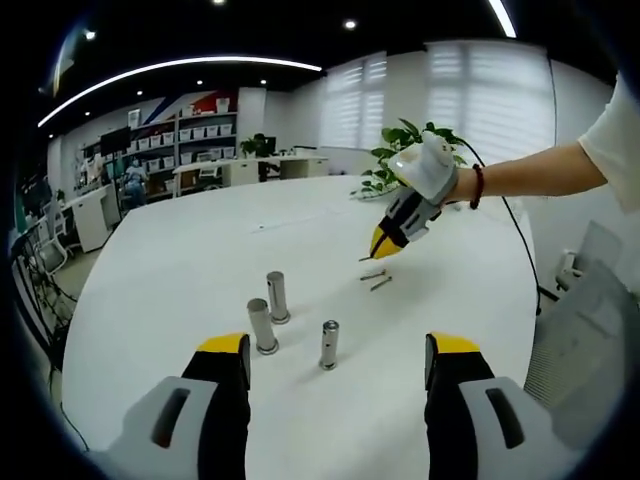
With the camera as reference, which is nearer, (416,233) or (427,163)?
(427,163)

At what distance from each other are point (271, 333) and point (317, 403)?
8.5cm

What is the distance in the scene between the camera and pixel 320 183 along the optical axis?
3.539ft

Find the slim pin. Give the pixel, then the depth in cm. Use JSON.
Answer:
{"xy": [329, 344], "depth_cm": 17.6}

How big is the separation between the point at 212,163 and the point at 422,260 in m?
3.33

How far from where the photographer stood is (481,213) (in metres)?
0.86

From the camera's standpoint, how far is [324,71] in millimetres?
3437

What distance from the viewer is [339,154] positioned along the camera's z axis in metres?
3.69

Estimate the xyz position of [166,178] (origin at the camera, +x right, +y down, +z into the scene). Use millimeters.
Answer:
(-3861, -1512, 3578)

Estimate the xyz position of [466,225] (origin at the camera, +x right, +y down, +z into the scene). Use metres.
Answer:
(0.475, -0.066, 0.650)

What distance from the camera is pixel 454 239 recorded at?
523 mm

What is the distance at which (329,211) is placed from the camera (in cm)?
64.7

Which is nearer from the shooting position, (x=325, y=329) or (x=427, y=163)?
(x=325, y=329)

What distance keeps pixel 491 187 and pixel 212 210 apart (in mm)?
731

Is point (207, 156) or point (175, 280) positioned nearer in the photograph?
point (175, 280)

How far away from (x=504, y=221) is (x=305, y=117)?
4770 mm

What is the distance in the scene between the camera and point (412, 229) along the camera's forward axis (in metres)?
0.28

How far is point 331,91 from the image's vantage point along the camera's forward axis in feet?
11.38
